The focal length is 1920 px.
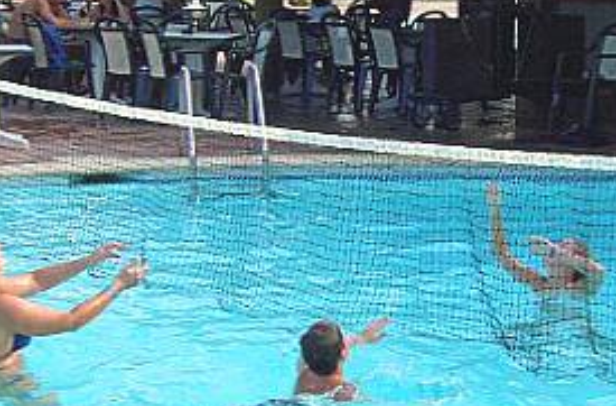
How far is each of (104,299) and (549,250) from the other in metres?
2.79

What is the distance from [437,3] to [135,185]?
2380 cm

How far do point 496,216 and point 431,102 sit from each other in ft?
26.1

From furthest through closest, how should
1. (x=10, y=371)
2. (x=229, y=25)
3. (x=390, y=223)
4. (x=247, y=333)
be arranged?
(x=229, y=25) → (x=390, y=223) → (x=247, y=333) → (x=10, y=371)

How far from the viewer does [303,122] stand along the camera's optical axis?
59.8 ft

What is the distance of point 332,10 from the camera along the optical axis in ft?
64.0

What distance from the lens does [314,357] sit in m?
8.30

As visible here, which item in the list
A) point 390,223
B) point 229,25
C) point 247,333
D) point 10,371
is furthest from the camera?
point 229,25

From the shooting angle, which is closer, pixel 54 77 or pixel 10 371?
pixel 10 371

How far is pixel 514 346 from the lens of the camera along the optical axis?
33.8 ft

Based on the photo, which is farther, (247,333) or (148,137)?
(148,137)

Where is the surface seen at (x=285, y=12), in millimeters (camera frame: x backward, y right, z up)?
(-19792, -230, 1963)

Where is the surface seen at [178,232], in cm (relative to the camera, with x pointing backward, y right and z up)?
(-1334, -90, -20)

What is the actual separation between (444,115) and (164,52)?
2677mm

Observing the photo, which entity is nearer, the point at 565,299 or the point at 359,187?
the point at 565,299

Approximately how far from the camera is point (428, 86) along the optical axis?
17.5 metres

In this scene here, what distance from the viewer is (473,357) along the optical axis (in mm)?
10215

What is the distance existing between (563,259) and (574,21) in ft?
27.9

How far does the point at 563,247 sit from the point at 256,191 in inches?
198

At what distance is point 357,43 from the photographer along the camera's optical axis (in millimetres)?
18454

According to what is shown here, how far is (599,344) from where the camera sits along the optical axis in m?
10.4

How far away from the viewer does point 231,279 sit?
1211cm

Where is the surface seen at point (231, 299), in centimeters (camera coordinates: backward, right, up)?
(-1159, -46, -58)
